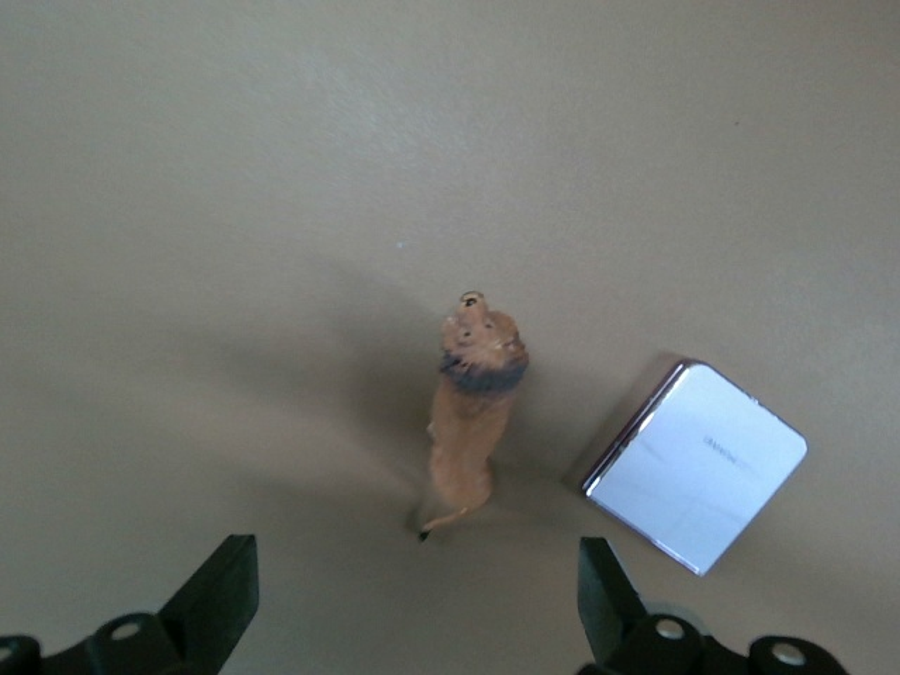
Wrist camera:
Query: As a shutter curtain closes across the frame starting from the left, which is hidden last, the lion or the phone? Answer in JSON.
Result: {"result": "the phone"}
Query: The gripper is over the lion and must go to the phone. Which way across the image should it move, left or right? Answer in JSON.
Result: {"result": "right"}
